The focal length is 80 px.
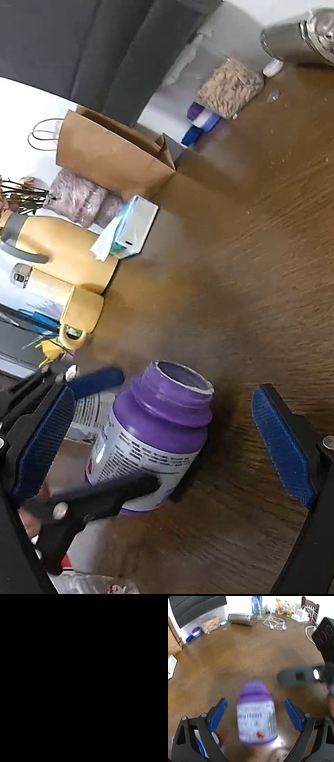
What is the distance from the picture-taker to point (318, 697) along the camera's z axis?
148 mm

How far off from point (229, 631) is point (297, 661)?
0.306 m

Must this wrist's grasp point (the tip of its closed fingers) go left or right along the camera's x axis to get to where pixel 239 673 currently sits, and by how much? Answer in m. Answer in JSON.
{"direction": "left", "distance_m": 0.037}

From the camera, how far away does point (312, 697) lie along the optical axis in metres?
0.151

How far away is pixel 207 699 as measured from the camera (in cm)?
17.1

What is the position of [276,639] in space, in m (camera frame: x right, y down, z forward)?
(0.094, -0.148, 0.253)

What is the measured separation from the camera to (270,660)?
20.9 centimetres

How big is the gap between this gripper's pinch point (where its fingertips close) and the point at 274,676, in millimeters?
85

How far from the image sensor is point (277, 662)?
0.204 metres

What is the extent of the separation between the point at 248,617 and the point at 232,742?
1.391 feet

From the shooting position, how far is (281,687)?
0.565ft

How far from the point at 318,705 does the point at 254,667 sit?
202 millimetres

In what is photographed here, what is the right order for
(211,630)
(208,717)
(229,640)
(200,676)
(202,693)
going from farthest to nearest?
(211,630) > (229,640) > (200,676) > (202,693) > (208,717)

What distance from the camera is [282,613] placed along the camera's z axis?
411 mm

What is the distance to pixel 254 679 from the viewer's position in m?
0.187

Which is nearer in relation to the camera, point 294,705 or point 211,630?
point 294,705

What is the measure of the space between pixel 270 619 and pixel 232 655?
0.338 m

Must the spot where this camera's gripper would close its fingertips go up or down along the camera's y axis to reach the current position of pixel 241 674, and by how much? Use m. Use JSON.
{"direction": "up", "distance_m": 0.043}

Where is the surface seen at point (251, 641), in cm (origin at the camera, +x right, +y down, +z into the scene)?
(0.0, -13.2, 25.3)

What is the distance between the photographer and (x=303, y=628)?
0.309 m

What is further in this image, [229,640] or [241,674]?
[229,640]

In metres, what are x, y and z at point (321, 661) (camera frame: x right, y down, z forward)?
(0.265, -0.064, 0.199)

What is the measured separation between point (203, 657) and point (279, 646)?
27.0cm

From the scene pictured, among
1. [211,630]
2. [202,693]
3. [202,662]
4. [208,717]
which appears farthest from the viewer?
[211,630]

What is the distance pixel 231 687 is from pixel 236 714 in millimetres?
65

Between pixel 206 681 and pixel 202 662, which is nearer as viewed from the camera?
pixel 206 681

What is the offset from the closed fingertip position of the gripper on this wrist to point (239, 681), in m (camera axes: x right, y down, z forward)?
(-0.035, -0.027, 0.056)
